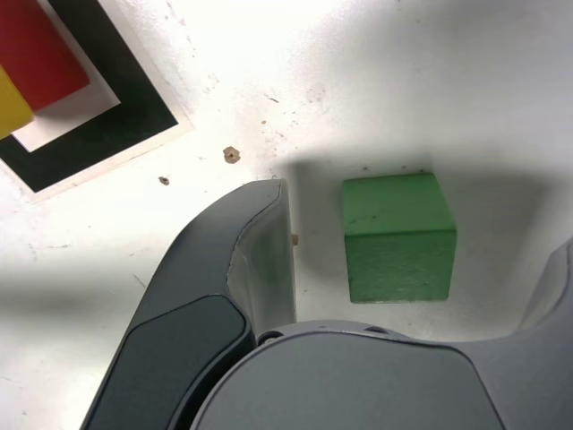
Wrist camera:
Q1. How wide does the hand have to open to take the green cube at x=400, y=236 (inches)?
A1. 1.5 in

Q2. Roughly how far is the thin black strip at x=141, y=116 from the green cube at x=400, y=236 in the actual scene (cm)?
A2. 12.0 cm

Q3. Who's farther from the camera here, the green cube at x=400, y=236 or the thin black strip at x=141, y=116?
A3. The thin black strip

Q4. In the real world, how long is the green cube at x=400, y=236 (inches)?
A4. 2.1 in

